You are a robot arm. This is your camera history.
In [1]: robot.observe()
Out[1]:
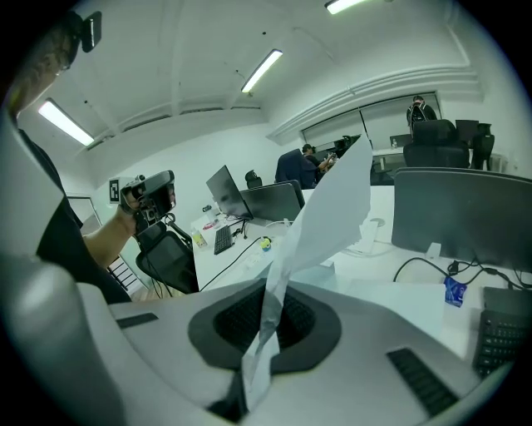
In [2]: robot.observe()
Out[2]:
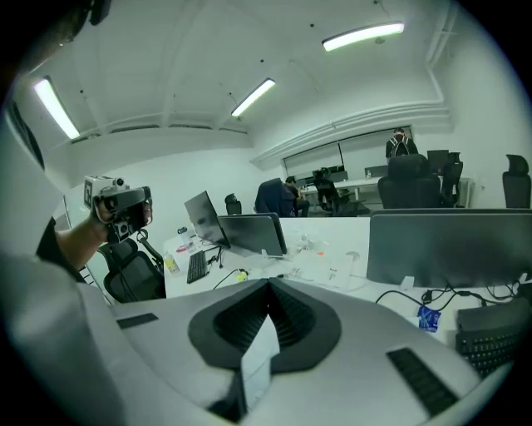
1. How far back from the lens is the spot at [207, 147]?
3.06 m
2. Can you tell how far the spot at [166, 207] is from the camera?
2.30 m
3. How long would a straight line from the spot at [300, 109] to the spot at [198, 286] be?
4.08 m
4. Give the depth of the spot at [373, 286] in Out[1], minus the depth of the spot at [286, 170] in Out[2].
-3.85 m
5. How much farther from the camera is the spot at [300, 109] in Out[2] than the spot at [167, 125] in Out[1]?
0.54 m
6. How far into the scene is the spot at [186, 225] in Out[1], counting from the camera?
2.56 m
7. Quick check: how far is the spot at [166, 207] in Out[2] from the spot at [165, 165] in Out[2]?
1.02 m
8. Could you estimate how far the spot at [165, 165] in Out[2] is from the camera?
2.30 m
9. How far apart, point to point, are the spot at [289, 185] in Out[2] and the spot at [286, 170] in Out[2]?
1.52 m
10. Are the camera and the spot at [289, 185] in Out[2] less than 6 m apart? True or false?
true
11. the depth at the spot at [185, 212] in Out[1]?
2.55 m
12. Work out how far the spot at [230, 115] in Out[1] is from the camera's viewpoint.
3.07 m
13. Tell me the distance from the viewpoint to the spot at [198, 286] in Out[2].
0.58 m
